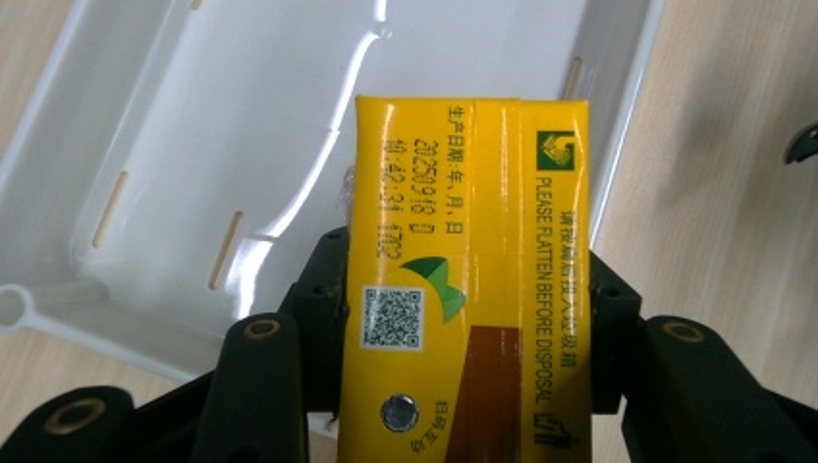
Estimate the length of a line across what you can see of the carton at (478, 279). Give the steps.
Physical size: about 4.2 cm
Edge pixels: (348, 279), (589, 279)
Apparent size = 589 - 348 = 241 px
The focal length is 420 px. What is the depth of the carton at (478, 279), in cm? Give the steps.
Distance from the camera = focal length * physical size / apparent size = 420 * 4.2 / 241 = 7.3 cm
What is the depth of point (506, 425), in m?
0.069
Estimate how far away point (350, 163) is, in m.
0.186
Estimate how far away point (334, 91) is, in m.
0.190
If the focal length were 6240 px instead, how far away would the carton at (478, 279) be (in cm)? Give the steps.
Distance from the camera = focal length * physical size / apparent size = 6240 * 4.2 / 241 = 108.7 cm
